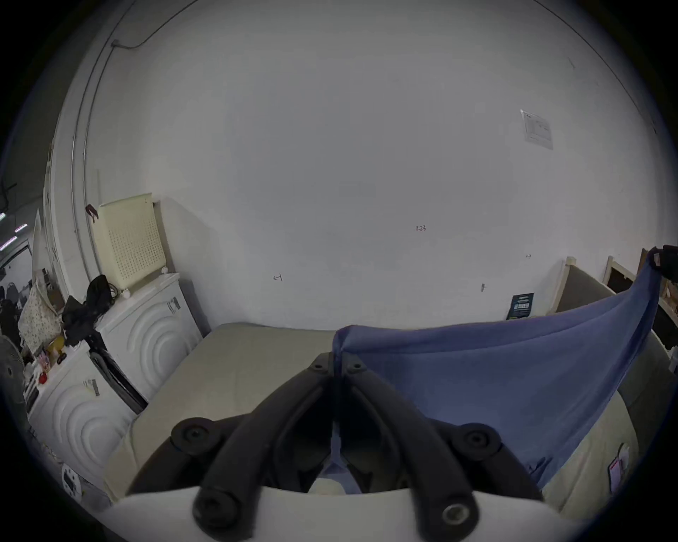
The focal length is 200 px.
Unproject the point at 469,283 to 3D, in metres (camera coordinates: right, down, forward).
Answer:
(0.591, 0.054, 0.792)

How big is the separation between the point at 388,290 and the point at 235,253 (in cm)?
74.7

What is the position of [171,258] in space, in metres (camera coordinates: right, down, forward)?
(-1.064, -0.083, 0.982)

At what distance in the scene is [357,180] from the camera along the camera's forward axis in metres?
0.705

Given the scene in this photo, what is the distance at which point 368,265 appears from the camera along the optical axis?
0.828 metres

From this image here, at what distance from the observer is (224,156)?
0.719 meters

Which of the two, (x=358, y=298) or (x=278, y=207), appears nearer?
(x=278, y=207)

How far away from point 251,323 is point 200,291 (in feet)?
1.328

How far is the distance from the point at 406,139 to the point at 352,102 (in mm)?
250

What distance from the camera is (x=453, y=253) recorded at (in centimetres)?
75.5

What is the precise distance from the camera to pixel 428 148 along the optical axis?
2.015 feet

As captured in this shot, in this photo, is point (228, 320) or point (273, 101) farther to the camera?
point (228, 320)

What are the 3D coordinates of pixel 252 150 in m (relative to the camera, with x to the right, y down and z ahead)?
(-0.368, -0.518, 0.699)

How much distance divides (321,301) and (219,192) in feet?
2.339

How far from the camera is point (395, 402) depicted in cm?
6.5

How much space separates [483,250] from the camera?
72.5 cm

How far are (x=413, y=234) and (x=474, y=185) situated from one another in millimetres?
339

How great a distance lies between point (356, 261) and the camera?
0.828 meters

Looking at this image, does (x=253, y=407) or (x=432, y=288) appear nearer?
(x=253, y=407)

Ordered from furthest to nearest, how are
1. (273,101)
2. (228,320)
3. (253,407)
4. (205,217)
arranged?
(228,320) → (205,217) → (273,101) → (253,407)

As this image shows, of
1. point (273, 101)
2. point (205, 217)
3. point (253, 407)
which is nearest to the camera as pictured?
point (253, 407)

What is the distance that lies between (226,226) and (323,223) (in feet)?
1.599

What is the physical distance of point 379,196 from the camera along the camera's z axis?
0.717 m
